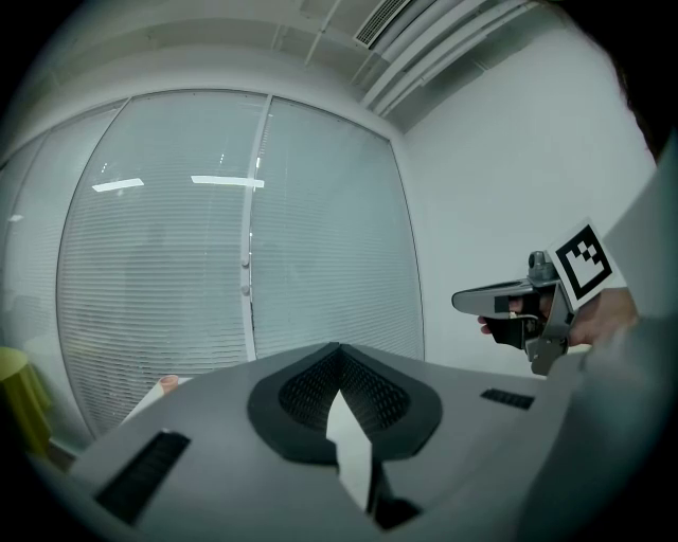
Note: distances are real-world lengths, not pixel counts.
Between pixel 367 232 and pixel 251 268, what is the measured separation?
2.054 feet

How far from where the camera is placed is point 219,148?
0.533 meters

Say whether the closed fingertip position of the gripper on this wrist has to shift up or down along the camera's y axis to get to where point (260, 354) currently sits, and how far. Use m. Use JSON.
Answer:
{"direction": "down", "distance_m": 0.278}

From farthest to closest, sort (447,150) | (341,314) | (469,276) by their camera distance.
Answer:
(447,150), (469,276), (341,314)

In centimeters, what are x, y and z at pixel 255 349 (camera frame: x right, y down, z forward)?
(-32.2, 31.1, 53.6)

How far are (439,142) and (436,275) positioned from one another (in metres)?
1.218

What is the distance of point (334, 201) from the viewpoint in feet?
2.652

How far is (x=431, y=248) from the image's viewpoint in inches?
46.78

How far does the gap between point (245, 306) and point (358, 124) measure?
1.498 metres

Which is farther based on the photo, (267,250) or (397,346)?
(397,346)

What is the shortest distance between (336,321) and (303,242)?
39.1 centimetres

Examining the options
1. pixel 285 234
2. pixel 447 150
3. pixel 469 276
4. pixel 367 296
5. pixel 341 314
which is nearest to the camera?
pixel 285 234

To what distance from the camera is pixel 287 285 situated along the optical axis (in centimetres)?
63.8

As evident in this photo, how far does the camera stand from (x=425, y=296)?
1.062 metres

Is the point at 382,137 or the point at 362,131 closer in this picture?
the point at 362,131

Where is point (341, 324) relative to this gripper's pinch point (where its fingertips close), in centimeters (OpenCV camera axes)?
(0.2, 21.1, 62.6)

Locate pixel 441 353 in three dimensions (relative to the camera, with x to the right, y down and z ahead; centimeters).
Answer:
(79.0, 65.5, 103.6)

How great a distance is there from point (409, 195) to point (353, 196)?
0.593m

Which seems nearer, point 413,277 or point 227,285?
point 227,285

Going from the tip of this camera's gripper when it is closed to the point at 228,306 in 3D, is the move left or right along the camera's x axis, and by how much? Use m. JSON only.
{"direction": "left", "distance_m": 0.418}

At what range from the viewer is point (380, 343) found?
2.745 ft

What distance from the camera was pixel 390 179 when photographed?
1.098 metres

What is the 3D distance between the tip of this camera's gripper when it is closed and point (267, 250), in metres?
0.602

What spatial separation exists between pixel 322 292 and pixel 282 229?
33.1 centimetres

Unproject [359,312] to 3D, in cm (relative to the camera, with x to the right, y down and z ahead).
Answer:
(10.3, 22.3, 79.4)

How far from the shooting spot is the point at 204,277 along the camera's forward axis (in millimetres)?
481

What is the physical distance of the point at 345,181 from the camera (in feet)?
2.859
